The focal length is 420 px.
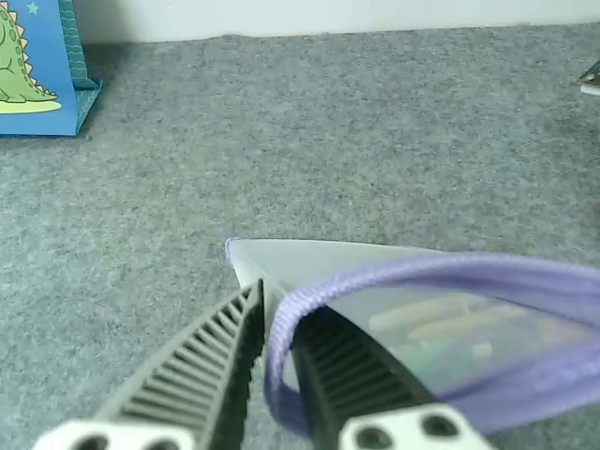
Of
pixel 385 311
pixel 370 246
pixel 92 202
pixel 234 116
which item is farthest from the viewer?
pixel 234 116

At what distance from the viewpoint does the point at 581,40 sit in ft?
1.436

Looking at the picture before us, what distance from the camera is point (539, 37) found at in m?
0.444

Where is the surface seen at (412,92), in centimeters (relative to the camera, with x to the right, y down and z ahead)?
(11.0, -12.8, 41.0)

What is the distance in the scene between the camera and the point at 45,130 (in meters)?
0.384

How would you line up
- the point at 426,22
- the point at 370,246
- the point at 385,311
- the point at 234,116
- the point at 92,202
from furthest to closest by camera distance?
1. the point at 426,22
2. the point at 234,116
3. the point at 92,202
4. the point at 370,246
5. the point at 385,311

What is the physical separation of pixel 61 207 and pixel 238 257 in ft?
0.537

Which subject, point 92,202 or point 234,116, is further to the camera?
point 234,116

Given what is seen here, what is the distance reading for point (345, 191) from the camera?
353 millimetres

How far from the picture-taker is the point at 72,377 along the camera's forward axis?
11.21 inches

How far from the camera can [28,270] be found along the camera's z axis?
0.327m

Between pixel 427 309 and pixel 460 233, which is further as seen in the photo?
pixel 460 233

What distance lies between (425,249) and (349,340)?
23.2cm

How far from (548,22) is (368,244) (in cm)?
34.0

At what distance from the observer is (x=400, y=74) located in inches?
16.71

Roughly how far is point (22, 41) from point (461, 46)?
413 mm

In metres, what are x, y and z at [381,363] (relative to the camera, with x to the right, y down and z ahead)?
(0.019, 0.031, 0.095)

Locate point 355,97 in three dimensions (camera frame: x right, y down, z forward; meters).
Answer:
(0.055, -0.124, 0.411)

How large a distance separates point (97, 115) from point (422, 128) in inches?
12.13

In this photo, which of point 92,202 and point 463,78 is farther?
point 463,78

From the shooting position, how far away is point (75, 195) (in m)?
0.363

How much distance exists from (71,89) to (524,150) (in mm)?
398

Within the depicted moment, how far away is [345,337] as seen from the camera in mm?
106
